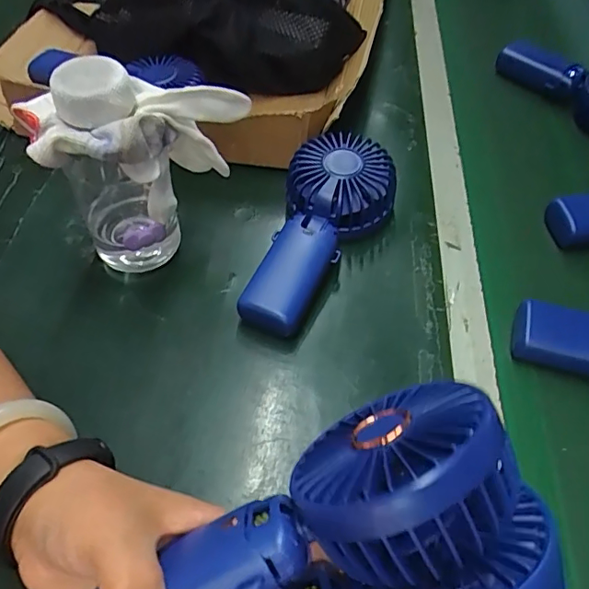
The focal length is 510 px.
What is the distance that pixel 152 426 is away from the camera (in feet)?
1.047

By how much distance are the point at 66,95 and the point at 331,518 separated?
0.819 feet

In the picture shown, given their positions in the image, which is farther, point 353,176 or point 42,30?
point 42,30

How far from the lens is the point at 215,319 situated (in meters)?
0.373

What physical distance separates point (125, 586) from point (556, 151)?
68.4 centimetres

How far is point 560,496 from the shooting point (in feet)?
1.041

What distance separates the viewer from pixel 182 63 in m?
0.455

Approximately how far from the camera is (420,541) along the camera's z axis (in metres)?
0.174

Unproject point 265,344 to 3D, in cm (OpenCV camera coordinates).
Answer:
(-2.0, 3.5, 36.2)

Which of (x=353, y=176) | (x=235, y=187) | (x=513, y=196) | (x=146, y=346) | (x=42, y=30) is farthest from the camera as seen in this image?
(x=513, y=196)

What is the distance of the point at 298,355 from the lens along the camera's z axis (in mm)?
357

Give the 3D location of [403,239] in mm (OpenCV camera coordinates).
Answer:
(89, -44, 417)

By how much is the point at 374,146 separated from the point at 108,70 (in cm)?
20.7

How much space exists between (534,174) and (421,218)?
0.398 metres

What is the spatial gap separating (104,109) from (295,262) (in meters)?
0.155

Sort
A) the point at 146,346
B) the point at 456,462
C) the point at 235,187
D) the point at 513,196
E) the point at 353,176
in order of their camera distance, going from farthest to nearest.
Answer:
the point at 513,196
the point at 235,187
the point at 353,176
the point at 146,346
the point at 456,462

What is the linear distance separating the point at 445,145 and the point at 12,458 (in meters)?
0.439

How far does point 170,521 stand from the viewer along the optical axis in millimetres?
225

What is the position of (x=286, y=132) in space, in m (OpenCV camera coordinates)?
(-0.007, -0.135, 0.431)

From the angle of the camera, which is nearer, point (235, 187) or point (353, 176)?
point (353, 176)

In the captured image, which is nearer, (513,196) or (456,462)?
(456,462)

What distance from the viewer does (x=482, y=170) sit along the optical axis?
31.97 inches

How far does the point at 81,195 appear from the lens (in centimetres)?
34.7
